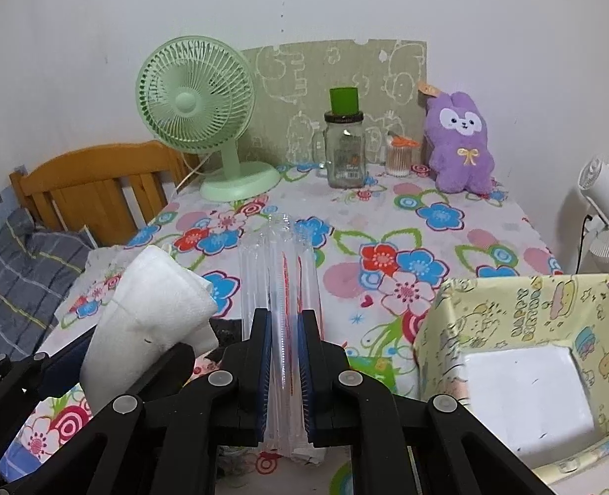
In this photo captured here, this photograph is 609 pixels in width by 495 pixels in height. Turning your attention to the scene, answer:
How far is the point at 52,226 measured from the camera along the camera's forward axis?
3.112ft

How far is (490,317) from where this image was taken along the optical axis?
21.8 centimetres

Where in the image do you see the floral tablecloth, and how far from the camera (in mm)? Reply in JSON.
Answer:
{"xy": [384, 230], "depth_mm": 449}

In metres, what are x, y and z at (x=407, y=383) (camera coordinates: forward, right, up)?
(0.249, 0.095, -0.123)

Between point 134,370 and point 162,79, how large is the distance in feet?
1.553

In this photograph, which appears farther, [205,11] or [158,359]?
[205,11]

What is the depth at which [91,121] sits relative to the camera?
0.694 meters

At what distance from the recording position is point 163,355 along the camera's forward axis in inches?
4.41

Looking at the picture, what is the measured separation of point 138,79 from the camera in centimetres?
41.5

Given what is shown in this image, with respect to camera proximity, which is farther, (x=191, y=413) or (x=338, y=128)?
(x=338, y=128)

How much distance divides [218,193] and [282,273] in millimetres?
494

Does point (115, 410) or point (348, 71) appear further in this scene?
point (348, 71)

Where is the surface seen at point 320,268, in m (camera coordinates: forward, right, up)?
(0.394, 0.021, -0.027)

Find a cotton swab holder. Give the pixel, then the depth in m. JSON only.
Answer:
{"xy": [401, 155], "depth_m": 0.577}

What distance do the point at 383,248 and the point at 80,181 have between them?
950 millimetres

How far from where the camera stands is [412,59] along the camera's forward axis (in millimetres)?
527

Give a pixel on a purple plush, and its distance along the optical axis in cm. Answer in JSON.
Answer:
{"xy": [458, 146], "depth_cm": 49.9}

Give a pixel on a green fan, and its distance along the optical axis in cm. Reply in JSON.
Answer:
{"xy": [206, 121], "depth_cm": 45.3}

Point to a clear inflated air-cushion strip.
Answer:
(280,270)

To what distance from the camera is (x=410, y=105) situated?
0.588 m

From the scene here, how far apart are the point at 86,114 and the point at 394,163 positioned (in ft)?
2.849

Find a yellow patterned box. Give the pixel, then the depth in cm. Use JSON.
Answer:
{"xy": [473, 314], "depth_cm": 21.8}

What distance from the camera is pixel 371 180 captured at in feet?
1.956
